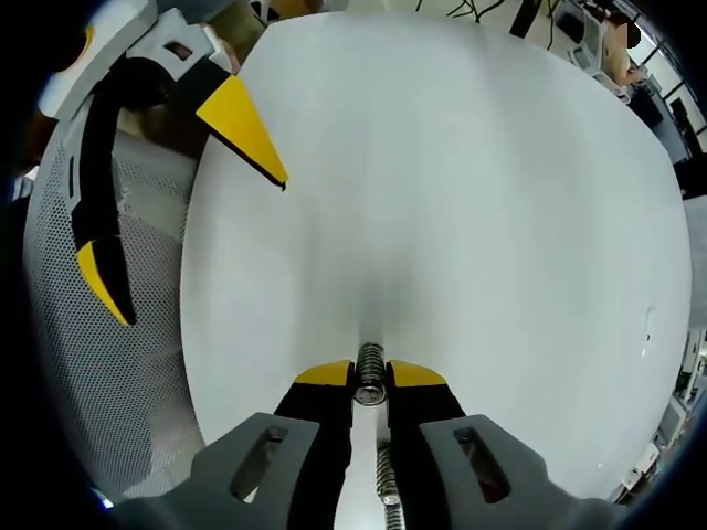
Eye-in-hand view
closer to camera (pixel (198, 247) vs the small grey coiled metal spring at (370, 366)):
The small grey coiled metal spring at (370, 366)
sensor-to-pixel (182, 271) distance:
15.7cm
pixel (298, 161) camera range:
16.1cm
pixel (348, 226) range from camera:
15.3cm
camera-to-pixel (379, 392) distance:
9.0cm
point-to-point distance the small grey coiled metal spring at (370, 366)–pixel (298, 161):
14.7cm
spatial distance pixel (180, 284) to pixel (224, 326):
6.3cm
